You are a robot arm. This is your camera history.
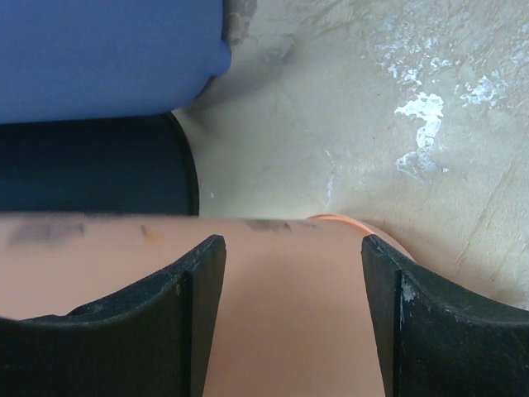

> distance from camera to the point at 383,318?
Somewhere near 4.3in.
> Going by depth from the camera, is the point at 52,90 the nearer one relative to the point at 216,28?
Yep.
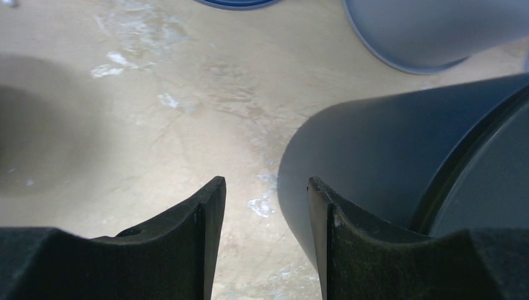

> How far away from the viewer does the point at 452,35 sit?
10.7in from the camera.
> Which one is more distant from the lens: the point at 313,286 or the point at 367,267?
It would be the point at 313,286.
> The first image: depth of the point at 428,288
Close to 3.3in.
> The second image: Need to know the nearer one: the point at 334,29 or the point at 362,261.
It looks like the point at 362,261 is nearer.
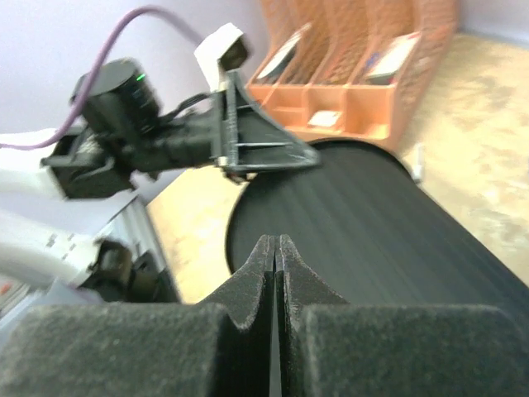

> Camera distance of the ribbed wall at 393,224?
Approximately 10.9in.
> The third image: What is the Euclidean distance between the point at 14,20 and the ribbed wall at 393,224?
Looks like 26.9in.
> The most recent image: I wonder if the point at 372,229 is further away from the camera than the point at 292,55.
Nope.
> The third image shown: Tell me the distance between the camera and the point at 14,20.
Estimated at 23.7in.
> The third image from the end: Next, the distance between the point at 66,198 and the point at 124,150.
That's roughly 3.2in.
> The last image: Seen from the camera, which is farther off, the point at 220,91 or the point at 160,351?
Looks like the point at 220,91.
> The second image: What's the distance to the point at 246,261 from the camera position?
About 14.3in.
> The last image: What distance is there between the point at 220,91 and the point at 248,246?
Around 6.2in, point to point.
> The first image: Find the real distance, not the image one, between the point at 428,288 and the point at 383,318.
roughly 1.1in
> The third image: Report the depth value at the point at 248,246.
Maybe 12.8in.
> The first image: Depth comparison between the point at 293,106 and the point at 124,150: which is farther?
The point at 124,150 lies farther out.
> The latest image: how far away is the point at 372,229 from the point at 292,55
Around 21.0in.
